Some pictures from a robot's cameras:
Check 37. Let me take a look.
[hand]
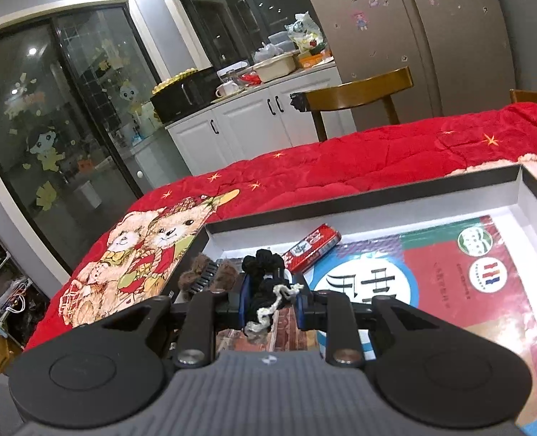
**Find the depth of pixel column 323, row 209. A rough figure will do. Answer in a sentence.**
It's 23 centimetres away.

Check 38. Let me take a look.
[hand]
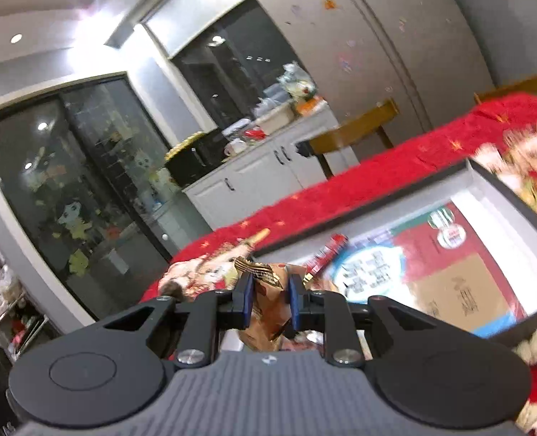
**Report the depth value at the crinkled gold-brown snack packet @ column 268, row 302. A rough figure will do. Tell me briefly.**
Around 13 centimetres.

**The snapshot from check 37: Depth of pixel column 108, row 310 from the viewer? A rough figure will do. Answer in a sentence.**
It's 29 centimetres away.

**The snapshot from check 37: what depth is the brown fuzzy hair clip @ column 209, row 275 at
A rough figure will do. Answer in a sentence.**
I'd say 22 centimetres.

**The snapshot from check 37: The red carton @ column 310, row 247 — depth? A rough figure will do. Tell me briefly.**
Roughly 22 centimetres from the viewpoint.

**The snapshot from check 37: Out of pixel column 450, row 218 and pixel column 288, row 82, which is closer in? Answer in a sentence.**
That's pixel column 450, row 218.

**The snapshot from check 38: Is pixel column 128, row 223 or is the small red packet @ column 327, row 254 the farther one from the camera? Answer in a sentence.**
Pixel column 128, row 223 lies farther out.

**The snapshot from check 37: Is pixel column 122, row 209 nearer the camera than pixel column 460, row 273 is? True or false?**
False

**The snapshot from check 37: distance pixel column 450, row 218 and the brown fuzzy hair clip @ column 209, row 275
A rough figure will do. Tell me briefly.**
Best guess: 21 centimetres.

